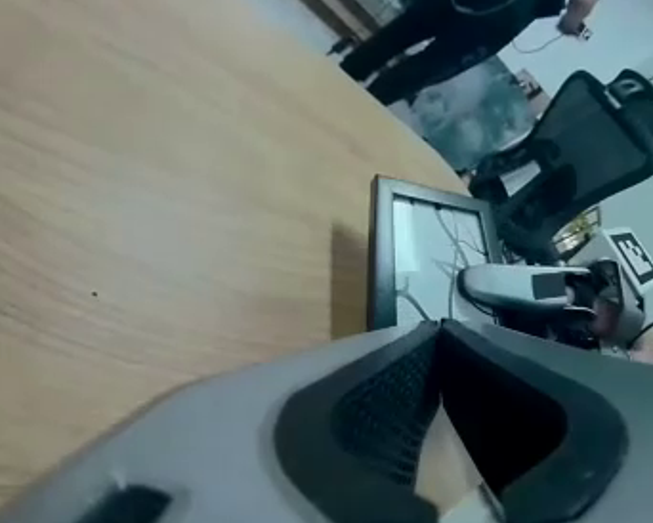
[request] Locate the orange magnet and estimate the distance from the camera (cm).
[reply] Not in the image.
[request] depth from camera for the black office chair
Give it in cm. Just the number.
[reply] 55.5
